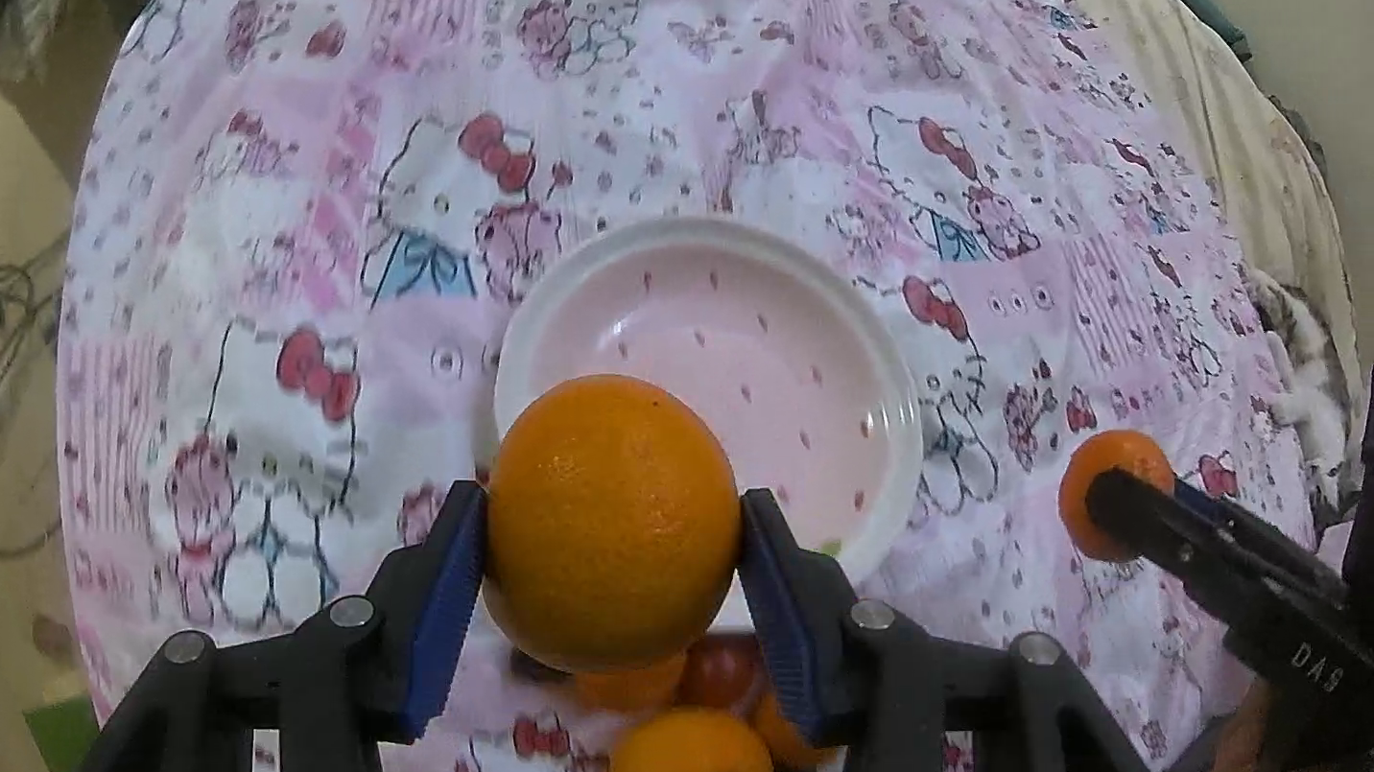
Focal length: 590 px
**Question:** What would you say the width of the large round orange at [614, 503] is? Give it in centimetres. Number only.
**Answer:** 4.7

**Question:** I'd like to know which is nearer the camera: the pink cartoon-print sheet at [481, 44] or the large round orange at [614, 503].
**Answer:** large round orange

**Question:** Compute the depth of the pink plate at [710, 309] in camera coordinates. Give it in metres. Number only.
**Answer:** 0.301

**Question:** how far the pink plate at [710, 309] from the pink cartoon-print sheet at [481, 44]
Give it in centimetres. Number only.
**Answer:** 24.7

